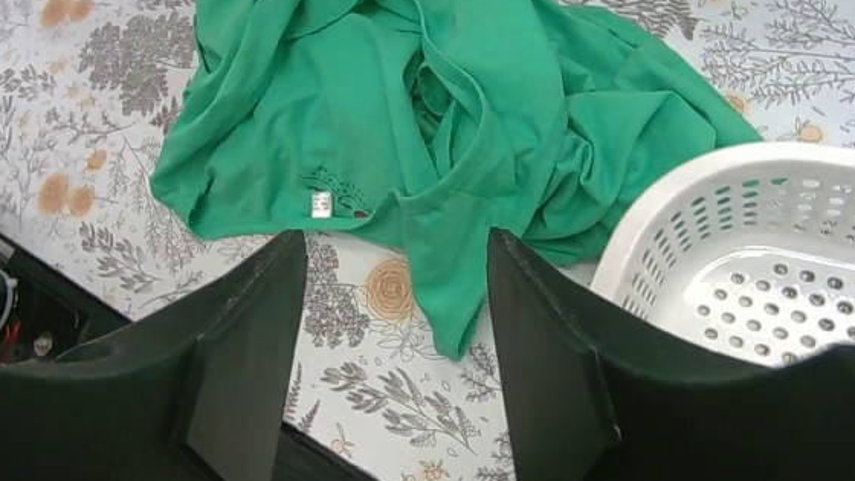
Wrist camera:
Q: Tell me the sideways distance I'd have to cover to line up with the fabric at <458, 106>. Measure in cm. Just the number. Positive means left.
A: -3.4
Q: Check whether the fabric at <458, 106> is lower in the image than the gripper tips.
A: no
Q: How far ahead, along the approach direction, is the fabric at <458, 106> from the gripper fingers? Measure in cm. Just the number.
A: 16.5
